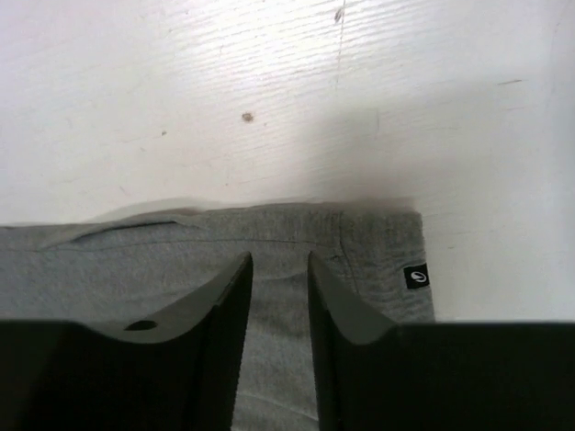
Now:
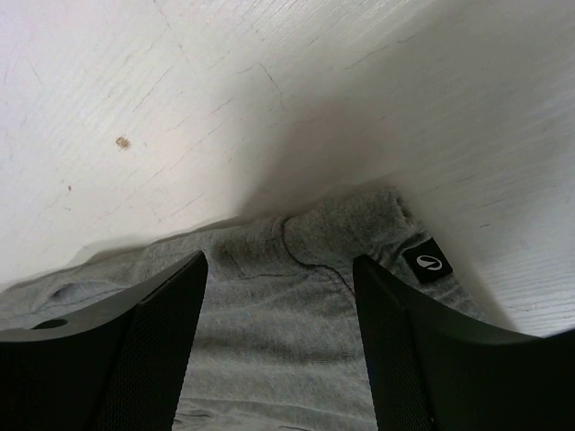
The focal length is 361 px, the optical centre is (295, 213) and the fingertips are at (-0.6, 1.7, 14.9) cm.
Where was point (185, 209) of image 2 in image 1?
[256, 182]
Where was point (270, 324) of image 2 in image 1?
[274, 301]
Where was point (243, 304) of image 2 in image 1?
[273, 272]
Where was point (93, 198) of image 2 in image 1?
[180, 148]
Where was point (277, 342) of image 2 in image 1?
[277, 317]
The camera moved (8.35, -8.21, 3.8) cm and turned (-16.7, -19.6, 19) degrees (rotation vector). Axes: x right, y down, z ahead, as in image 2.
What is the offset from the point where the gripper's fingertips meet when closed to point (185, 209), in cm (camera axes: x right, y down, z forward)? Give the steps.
Same point in image 1: (256, 182)
Lens distortion: small
Without the rotation = (256, 182) rotated by (16.7, 19.6, -19) degrees = (354, 64)
Shift in x = 354 - 185 = 169 px
Pixels from centre = 354 - 295 = 59 px
Depth = (focal length · move right - pixels from centre · move ahead) / shift = (361 · 8.35 - 59 · 3.8) / 169 = (3014.35 - 224.2) / 169 = 2790.15 / 169 = 16.5 cm
Right of the camera = (x - centre x) · depth / focal length = (185 - 295) · 16.5 / 361 = -5.0 cm
Down from the camera = (y - centre y) · depth / focal length = (209 - 213) · 16.5 / 361 = -0.2 cm
From the fingertips = (right, down, depth) - fingertips = (-5.0, -0.2, 16.5) - (-0.6, 1.7, 14.9) = (-4.4, -1.9, 1.6) cm
Between the fingers? no
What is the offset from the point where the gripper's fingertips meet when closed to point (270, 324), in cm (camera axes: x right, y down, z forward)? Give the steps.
Same point in image 1: (274, 301)
Lens distortion: small
Without the rotation = (274, 301) rotated by (16.7, 19.6, -19) degrees = (411, 178)
Shift in y = 178 - 324 = -146 px
Pixels from centre = 178 - 213 = -35 px
Depth = (focal length · move down - pixels from centre · move ahead) / shift = (361 · (-8.21) - (-35) · 3.8) / (-146) = (-2963.81 - (-133)) / (-146) = -2830.81 / (-146) = 19.4 cm
Right of the camera = (x - centre x) · depth / focal length = (270 - 295) · 19.4 / 361 = -1.3 cm
Down from the camera = (y - centre y) · depth / focal length = (324 - 213) · 19.4 / 361 = 6.0 cm
From the fingertips = (right, down, depth) - fingertips = (-1.3, 6.0, 19.4) - (-0.6, 1.7, 14.9) = (-0.7, 4.3, 4.5) cm
Between the fingers? no
